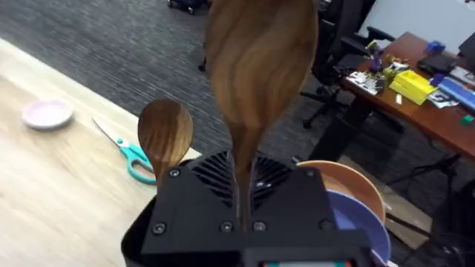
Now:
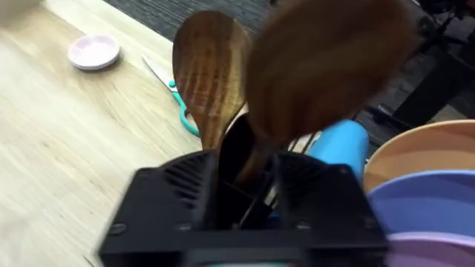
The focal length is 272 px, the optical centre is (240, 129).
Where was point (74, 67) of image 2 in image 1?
[28, 126]
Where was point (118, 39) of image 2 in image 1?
[69, 103]
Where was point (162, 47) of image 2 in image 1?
[109, 111]
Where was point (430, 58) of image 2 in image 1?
[329, 118]
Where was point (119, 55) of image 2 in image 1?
[72, 117]
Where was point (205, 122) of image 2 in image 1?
[159, 166]
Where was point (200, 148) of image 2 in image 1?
[145, 192]
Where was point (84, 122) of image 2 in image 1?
[39, 174]
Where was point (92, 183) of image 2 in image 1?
[49, 225]
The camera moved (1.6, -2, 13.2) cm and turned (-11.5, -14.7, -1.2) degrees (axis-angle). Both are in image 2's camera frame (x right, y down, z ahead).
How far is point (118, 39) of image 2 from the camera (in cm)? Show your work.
In image 1: (69, 103)
Lens distortion: small
With the camera's turn undone = (69, 103) rotated by (11.5, 14.7, 1.2) degrees = (151, 50)
Parallax in x = 151 - 118 = 33 px
Pixels from centre = 151 - 240 = -89 px
Depth = (focal length * move right - pixels from centre * move ahead) / parallax = (272 * 1.6 - (-89) * 13.2) / 33 = (435.2 - (-1174.8)) / 33 = 1610 / 33 = 48.8 cm
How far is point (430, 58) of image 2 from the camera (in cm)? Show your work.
In image 1: (329, 118)
Lens distortion: small
With the camera's turn undone = (329, 118) rotated by (11.5, 14.7, 1.2) degrees = (421, 60)
Parallax in x = 421 - 430 = -9 px, too small to triangulate
Depth ~ 202.6 cm
